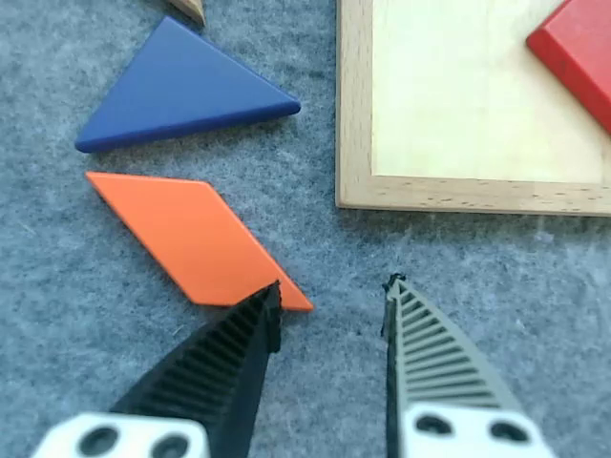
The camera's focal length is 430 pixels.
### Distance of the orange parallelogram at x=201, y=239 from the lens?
12.2 centimeters

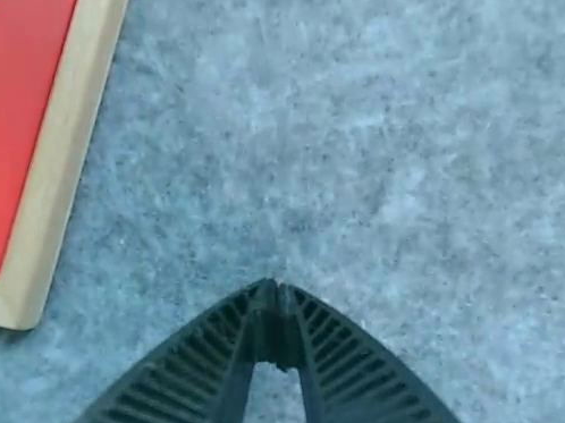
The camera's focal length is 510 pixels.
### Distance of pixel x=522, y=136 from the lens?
13.2 centimeters

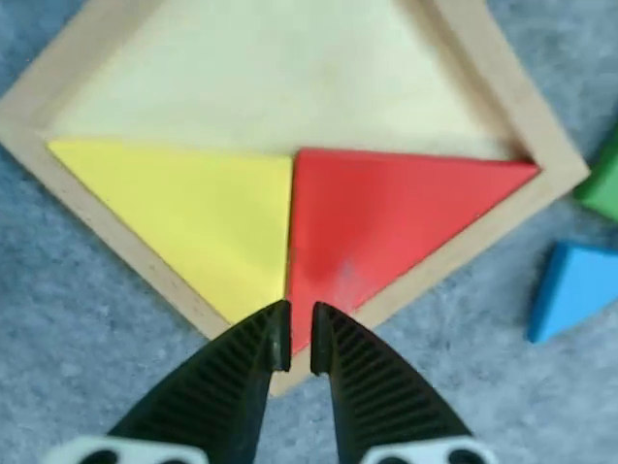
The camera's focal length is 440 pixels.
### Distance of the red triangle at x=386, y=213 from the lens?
12.6 centimeters

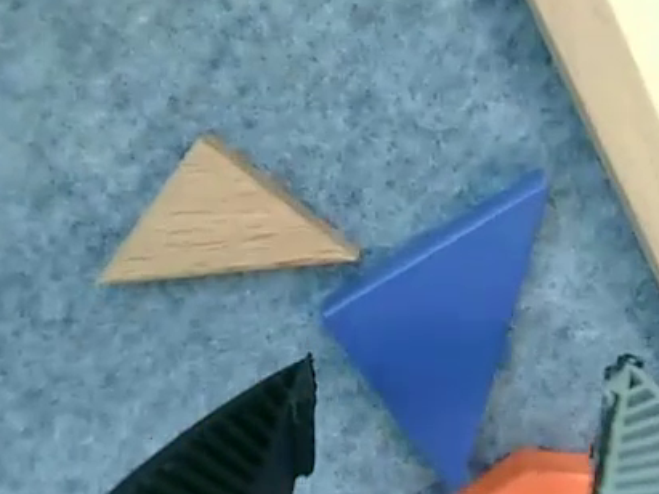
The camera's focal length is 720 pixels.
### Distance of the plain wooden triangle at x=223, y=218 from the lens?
12.6 centimeters

